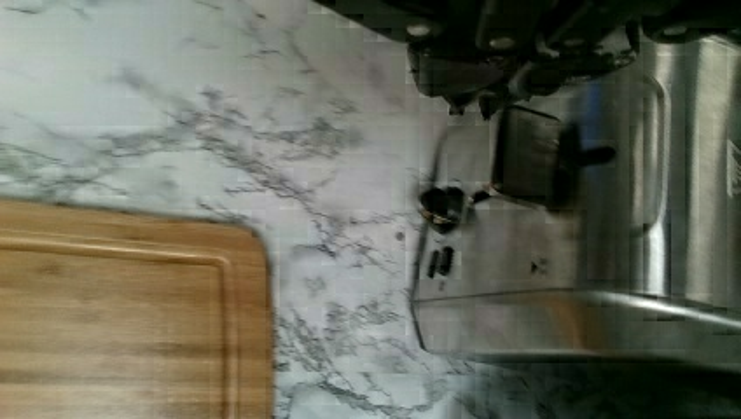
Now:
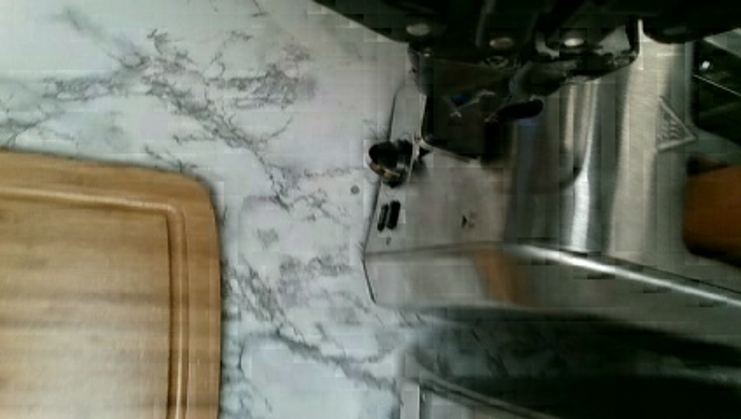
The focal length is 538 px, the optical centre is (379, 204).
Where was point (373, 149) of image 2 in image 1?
[424, 196]
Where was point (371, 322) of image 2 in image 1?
[418, 369]
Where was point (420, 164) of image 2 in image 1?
[473, 211]
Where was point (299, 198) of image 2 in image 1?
[346, 245]
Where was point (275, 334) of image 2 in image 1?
[323, 384]
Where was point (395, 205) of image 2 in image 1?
[448, 251]
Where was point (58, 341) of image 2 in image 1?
[112, 396]
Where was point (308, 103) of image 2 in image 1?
[354, 153]
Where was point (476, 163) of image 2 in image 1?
[543, 209]
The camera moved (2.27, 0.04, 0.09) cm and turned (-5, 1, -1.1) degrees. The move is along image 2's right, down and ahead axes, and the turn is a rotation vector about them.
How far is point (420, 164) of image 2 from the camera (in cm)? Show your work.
In image 1: (473, 211)
Lens distortion: small
Corrected for the turn = (473, 211) rotated by (5, -1, 1.1) degrees = (464, 166)
Disparity in x = 464 - 420 = 44 px
Pixels from centre = 464 - 379 = 85 px
Depth = (focal length * move right - pixels from centre * move ahead) / disparity = (538 * 2.27 - 85 * 0.09) / 44 = (1221.26 - 7.65) / 44 = 1213.61 / 44 = 27.6 cm
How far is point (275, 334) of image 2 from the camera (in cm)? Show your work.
In image 1: (323, 384)
Lens distortion: small
Corrected for the turn = (323, 384) rotated by (5, -1, 1.1) degrees = (312, 332)
Disparity in x = 312 - 275 = 37 px
Pixels from centre = 312 - 379 = -67 px
Depth = (focal length * move right - pixels from centre * move ahead) / disparity = (538 * 2.27 - (-67) * 0.09) / 37 = (1221.26 - (-6.03)) / 37 = 1227.29 / 37 = 33.2 cm
